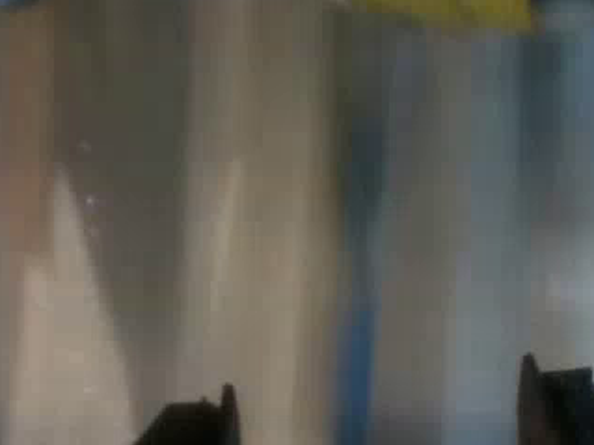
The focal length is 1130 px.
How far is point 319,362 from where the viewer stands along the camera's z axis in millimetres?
191

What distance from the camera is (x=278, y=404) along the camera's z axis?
7.64 inches

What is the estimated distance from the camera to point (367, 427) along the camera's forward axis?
19.2 cm

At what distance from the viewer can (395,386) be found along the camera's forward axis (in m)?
0.190

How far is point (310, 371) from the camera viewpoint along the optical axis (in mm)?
192

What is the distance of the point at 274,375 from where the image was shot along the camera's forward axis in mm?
193

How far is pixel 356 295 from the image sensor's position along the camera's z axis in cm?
18.7

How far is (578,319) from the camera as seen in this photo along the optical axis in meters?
0.183

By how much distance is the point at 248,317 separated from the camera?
192 mm
